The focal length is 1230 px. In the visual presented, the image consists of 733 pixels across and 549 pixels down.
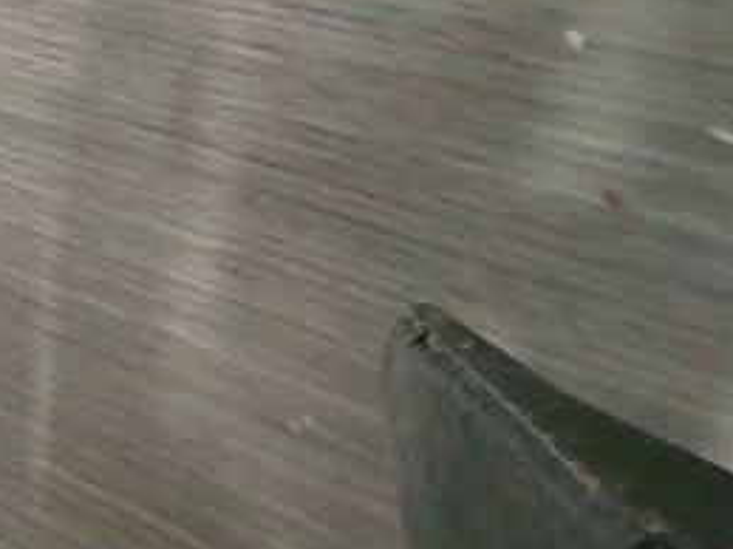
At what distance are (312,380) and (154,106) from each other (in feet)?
0.162

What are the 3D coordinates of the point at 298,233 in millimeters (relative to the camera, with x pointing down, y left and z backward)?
(-6, 11, -184)

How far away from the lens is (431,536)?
134 mm

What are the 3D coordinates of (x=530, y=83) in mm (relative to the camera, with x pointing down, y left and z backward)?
(-25, -20, -161)

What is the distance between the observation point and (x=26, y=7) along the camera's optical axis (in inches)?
7.82

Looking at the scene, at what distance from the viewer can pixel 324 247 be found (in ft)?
0.598

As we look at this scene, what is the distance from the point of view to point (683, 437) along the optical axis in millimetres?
164

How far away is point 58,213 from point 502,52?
0.085 m

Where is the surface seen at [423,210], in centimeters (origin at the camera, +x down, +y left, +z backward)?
(-0.9, -0.7, -17.3)

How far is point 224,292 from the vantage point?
0.193 metres

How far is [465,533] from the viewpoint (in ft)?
0.395

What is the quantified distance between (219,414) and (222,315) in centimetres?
1.7

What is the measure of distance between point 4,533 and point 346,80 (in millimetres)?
119

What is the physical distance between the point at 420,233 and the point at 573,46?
3.3cm

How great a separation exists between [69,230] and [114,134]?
0.068ft

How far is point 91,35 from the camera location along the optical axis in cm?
19.3

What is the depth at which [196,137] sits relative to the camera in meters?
0.188

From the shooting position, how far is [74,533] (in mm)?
224
